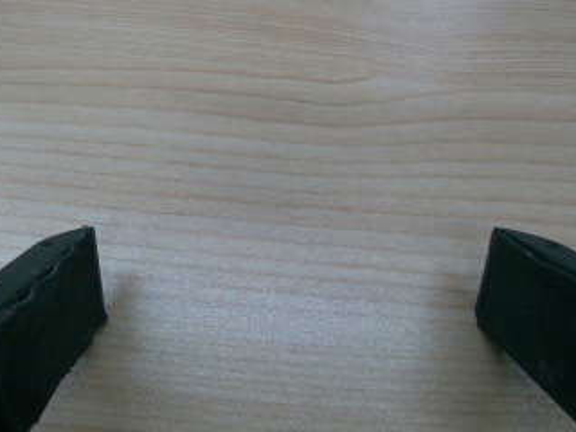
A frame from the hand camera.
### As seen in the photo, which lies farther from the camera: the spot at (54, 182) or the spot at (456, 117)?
the spot at (456, 117)

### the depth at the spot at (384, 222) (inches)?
approx. 4.3 inches

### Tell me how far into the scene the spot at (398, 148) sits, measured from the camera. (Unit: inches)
approx. 4.8 inches

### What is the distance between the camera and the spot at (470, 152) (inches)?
approx. 4.9 inches

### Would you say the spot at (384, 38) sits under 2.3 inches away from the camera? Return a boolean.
false

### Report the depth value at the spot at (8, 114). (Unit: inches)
approx. 4.6 inches

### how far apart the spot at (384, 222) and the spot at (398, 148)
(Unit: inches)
approx. 1.0 inches

